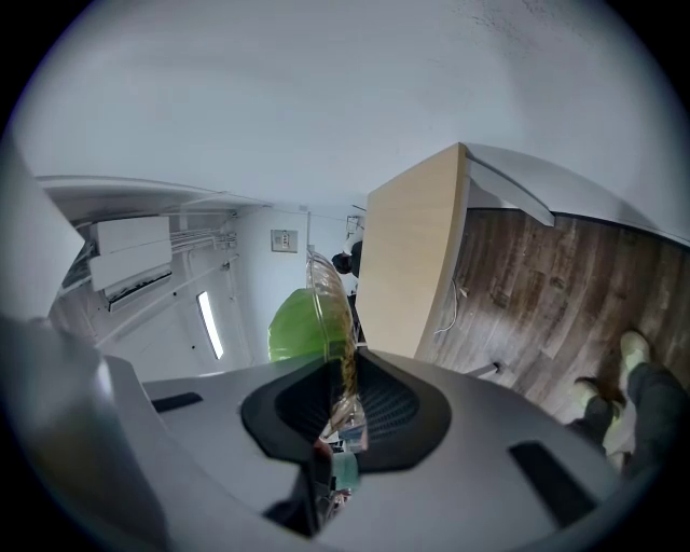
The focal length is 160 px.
How much distance separates the camera from the surface at (260, 161) in centimeters? Reply in plain English.
Roughly 57.4 cm.

Between the surface at (214, 261) and the surface at (258, 295), what's the distance in centimeters? Reply in plain English.
roughly 133.9 cm

Depth check: is the surface at (465, 331) in front of the surface at (280, 270) from the camera's point of view? Return a boolean.
true

For this image, is the camera closer to the surface at (258, 295) or not, when compared with the surface at (214, 261)? Return a boolean.
false

Give the depth of the surface at (383, 268) relative to the camera. Answer in centimeters. Reply in plain English.
It's about 80.2 cm away.

